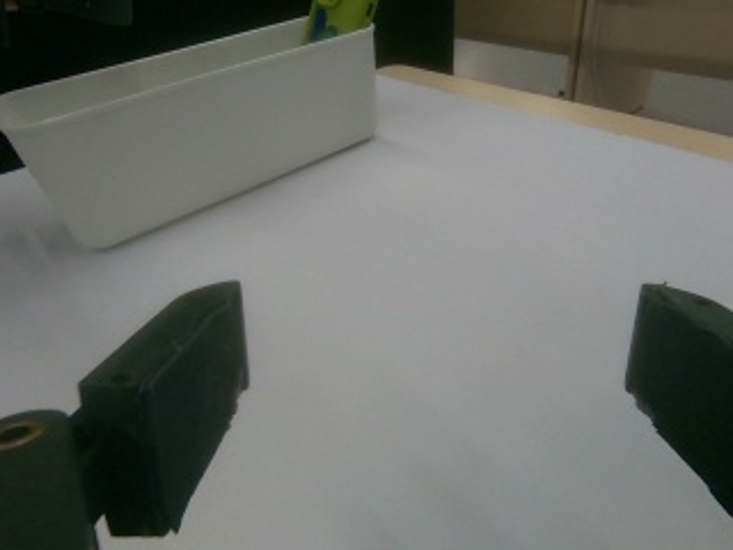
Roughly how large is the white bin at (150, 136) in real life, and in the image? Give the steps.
True size: about 25.6 cm
Opposite edges: (33, 175), (375, 88)
Size in pixels = sqrt((375 - 33)^2 + (175 - 88)^2) = 353 px
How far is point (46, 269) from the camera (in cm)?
34.0
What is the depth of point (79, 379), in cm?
25.3
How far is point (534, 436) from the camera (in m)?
0.204
